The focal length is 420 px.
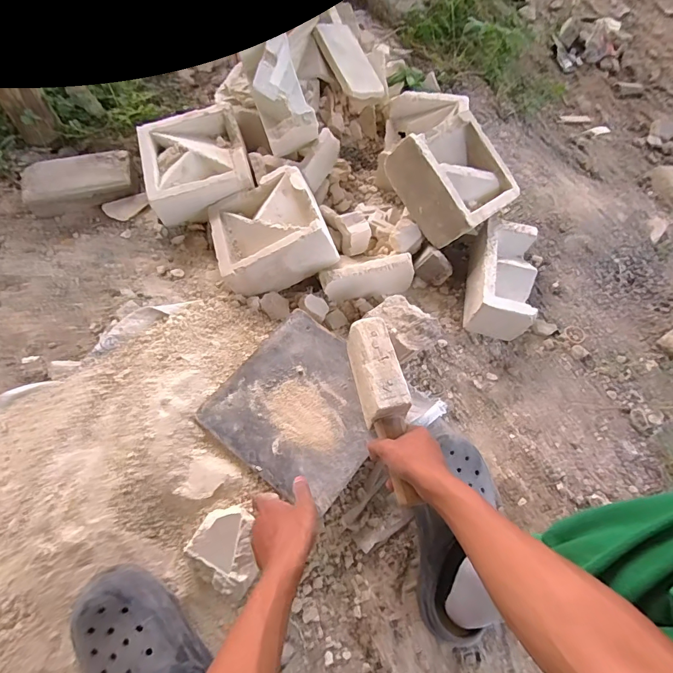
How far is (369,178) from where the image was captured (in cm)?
97.5

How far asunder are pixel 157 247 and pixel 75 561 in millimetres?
553

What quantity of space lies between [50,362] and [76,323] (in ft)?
0.280

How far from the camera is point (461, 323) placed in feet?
2.651

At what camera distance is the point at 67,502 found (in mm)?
570

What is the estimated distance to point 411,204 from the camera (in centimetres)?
79.6

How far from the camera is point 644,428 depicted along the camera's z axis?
0.715m

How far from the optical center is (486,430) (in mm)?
712

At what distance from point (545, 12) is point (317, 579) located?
191.1cm

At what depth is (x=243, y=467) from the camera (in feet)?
2.013

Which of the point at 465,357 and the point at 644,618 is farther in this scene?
the point at 465,357

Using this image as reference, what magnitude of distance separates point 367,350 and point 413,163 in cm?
37.8

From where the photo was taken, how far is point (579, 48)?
150.9 centimetres

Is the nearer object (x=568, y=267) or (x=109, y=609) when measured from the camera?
(x=109, y=609)

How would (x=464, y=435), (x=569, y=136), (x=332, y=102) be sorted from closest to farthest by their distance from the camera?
(x=464, y=435)
(x=332, y=102)
(x=569, y=136)

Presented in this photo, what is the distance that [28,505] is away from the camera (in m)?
0.579

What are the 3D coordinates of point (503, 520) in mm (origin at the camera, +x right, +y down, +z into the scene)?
(159, 176, 404)

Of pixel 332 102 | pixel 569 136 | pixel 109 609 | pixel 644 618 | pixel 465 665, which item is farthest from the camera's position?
pixel 569 136

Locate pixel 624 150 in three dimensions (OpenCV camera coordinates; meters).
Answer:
(0.903, -0.582, 1.325)

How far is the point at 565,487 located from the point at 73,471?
2.412ft

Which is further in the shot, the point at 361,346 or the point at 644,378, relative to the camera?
the point at 644,378

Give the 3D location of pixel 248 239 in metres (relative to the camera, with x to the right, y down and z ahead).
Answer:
(-0.166, -0.181, 0.792)

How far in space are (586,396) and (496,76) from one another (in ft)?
2.780
